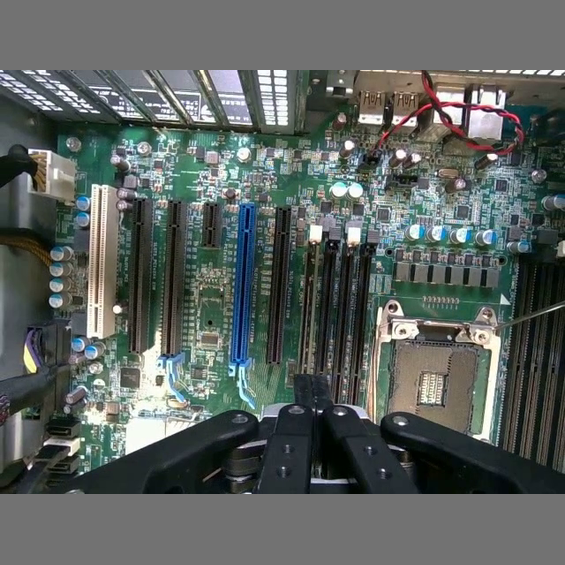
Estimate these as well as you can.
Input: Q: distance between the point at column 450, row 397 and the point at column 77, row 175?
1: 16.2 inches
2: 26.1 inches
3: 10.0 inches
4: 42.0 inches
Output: 3: 10.0 inches
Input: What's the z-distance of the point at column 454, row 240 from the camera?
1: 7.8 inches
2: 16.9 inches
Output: 1: 7.8 inches
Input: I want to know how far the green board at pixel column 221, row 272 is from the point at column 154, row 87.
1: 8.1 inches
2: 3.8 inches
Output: 2: 3.8 inches
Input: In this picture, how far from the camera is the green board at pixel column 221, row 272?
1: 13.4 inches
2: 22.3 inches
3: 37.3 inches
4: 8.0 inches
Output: 4: 8.0 inches
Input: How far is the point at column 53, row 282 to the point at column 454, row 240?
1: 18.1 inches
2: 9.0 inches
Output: 2: 9.0 inches
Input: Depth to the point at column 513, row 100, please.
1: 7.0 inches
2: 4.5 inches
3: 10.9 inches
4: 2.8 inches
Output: 1: 7.0 inches
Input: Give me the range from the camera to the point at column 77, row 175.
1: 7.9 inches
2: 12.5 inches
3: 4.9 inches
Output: 1: 7.9 inches
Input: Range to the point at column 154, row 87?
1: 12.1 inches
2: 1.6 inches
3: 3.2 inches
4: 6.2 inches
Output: 4: 6.2 inches
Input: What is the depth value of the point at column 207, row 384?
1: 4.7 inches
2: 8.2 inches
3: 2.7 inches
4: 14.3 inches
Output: 2: 8.2 inches
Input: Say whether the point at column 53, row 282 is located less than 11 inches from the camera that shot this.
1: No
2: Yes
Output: 2: Yes
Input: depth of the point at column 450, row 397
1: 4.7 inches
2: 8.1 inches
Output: 2: 8.1 inches
